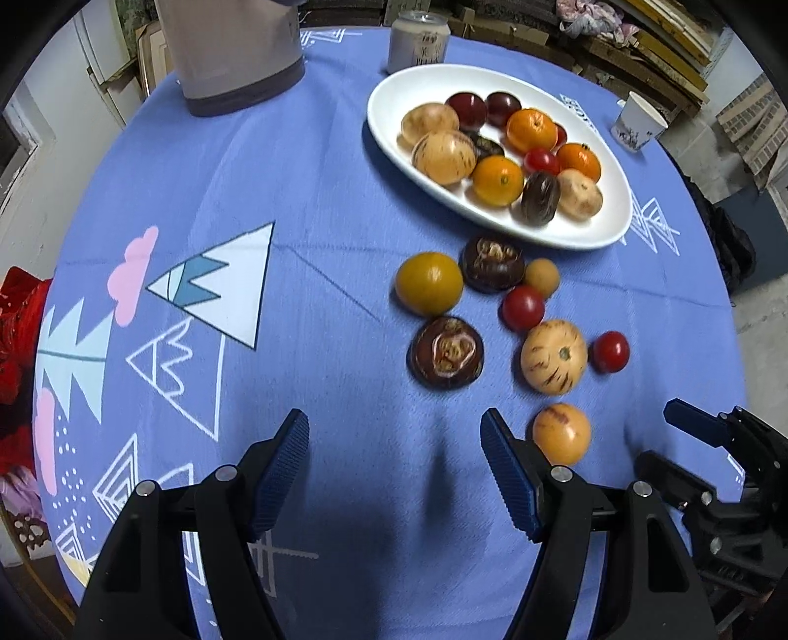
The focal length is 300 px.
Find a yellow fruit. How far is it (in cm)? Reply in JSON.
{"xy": [428, 285], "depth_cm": 15.5}
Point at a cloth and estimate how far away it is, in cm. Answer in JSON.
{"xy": [395, 538], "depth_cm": 14.7}
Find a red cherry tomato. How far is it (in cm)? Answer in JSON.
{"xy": [611, 347], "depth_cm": 16.9}
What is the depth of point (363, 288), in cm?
18.4
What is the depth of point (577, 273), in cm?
20.6
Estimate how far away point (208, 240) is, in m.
0.184
